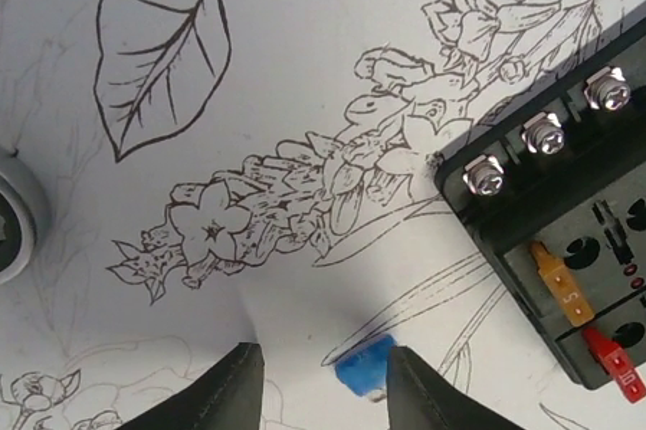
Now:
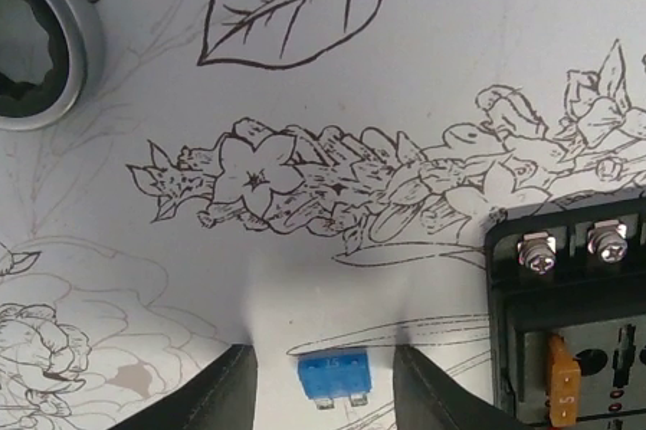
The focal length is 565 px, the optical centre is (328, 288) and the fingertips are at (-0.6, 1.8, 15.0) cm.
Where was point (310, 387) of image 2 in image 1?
[356, 386]
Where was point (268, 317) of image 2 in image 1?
[287, 342]
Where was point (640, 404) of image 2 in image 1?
out of view
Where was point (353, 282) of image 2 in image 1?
[342, 278]
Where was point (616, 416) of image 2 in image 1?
[643, 290]
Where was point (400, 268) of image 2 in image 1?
[376, 247]
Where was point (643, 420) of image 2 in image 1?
out of view
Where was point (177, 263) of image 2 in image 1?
[189, 329]
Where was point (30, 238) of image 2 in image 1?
[66, 361]
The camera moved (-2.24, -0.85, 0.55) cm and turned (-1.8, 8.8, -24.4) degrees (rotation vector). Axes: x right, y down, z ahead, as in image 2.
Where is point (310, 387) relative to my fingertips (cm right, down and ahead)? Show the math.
Match in image 1: (356, 386)
Lens distortion: small
With the camera's turn undone = (356, 386) rotated by (1.8, -8.8, 24.4) degrees = (232, 354)
Disparity in x = 232 - 310 = -78 px
Pixels from centre = 232 - 328 = -96 px
Depth = (focal length * move right - pixels from centre * move ahead) / disparity = (565 * (-2.24) - (-96) * 0.55) / (-78) = (-1265.6 - (-52.8)) / (-78) = -1212.8 / (-78) = 15.5 cm
Right of the camera = (x - centre x) * depth / focal length = (310 - 328) * 15.5 / 565 = -0.5 cm
Down from the camera = (y - centre y) * depth / focal length = (387 - 288) * 15.5 / 565 = 2.7 cm
From the fingertips = (right, down, depth) - fingertips = (-0.5, 2.7, 15.5) - (-0.6, 1.8, 15.0) = (0.1, 0.9, 0.5) cm
Is that point where the fingertips would close? maybe
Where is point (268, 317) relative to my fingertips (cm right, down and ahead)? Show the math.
Match in image 1: (287, 342)
Lens distortion: small
With the camera's turn undone = (287, 342) rotated by (1.8, -8.8, 24.4) degrees = (185, 285)
Disparity in x = 185 - 268 = -83 px
Pixels from centre = 185 - 328 = -143 px
Depth = (focal length * move right - pixels from centre * move ahead) / disparity = (565 * (-2.24) - (-143) * 0.55) / (-83) = (-1265.6 - (-78.65)) / (-83) = -1186.95 / (-83) = 14.3 cm
Right of the camera = (x - centre x) * depth / focal length = (268 - 328) * 14.3 / 565 = -1.5 cm
Down from the camera = (y - centre y) * depth / focal length = (317 - 288) * 14.3 / 565 = 0.7 cm
From the fingertips = (right, down, depth) - fingertips = (-1.5, 0.7, 14.3) - (-0.6, 1.8, 15.0) = (-0.9, -1.1, -0.7) cm
Is that point where the fingertips would close? maybe
